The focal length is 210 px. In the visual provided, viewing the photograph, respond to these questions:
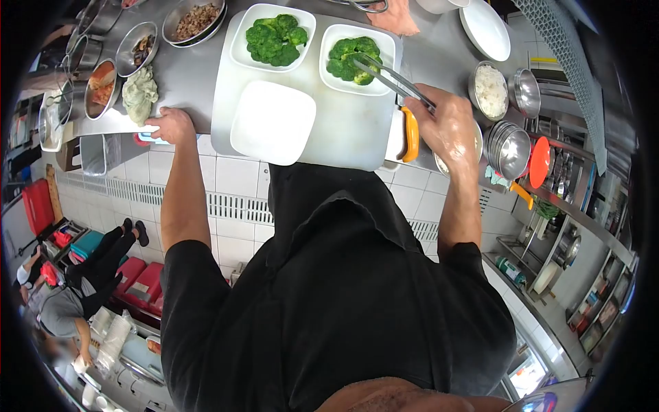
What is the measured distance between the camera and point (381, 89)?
0.39 metres

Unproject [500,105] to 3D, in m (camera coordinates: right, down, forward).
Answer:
(0.480, -0.268, 0.371)

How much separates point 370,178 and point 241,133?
286mm

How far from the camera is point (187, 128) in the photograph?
0.36 metres

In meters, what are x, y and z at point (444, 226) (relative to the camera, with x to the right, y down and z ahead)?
(0.208, 0.038, 0.319)

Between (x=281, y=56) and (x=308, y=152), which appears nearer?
(x=281, y=56)

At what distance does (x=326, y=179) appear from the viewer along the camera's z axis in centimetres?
43.9

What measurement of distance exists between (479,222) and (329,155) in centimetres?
32.2

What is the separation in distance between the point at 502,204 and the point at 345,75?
8.037ft

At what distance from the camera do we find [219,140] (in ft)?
1.32

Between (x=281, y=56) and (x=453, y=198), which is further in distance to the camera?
(x=281, y=56)

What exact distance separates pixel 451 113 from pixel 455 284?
208mm

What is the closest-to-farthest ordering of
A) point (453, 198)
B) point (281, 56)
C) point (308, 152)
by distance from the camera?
1. point (453, 198)
2. point (281, 56)
3. point (308, 152)

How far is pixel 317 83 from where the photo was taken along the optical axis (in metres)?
0.39

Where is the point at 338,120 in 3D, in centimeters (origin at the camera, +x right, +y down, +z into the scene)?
(3.2, -17.4, 41.4)

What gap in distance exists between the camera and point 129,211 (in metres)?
1.30

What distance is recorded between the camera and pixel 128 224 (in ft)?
4.25

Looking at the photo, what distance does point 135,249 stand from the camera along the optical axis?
140.9 cm

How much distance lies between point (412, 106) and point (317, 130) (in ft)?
0.72

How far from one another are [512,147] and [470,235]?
416 millimetres

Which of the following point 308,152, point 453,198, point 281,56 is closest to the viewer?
point 453,198

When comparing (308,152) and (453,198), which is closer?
(453,198)

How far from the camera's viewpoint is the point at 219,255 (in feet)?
5.08
